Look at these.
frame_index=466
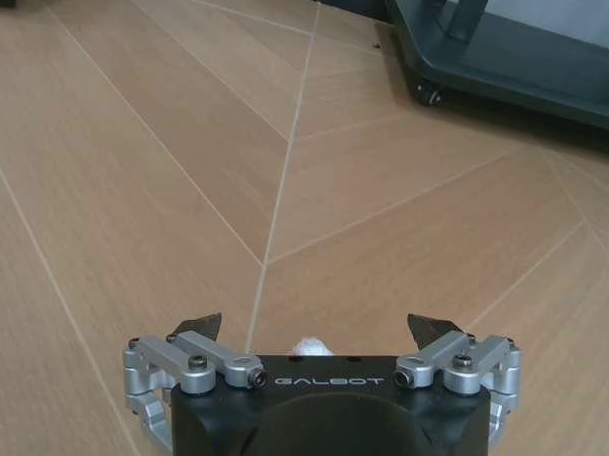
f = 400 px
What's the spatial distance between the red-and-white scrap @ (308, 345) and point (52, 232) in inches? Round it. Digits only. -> 8
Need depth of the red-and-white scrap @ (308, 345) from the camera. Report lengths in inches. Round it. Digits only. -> 11
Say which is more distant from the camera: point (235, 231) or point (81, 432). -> point (235, 231)
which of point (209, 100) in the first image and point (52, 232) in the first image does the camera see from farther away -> point (209, 100) in the first image
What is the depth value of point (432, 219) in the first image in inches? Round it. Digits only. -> 17
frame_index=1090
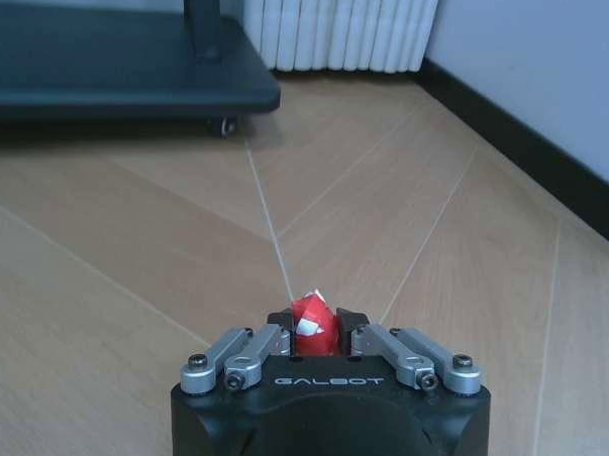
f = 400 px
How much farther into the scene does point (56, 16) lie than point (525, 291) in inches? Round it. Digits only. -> 10
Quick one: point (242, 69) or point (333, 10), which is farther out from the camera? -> point (333, 10)
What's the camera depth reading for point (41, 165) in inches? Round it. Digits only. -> 19
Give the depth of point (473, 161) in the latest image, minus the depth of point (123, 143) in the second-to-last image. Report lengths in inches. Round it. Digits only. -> 10
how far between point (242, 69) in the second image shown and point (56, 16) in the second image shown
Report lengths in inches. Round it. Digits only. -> 15
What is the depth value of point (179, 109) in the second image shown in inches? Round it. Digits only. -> 20
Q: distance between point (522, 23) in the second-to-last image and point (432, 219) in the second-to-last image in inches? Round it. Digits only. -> 29
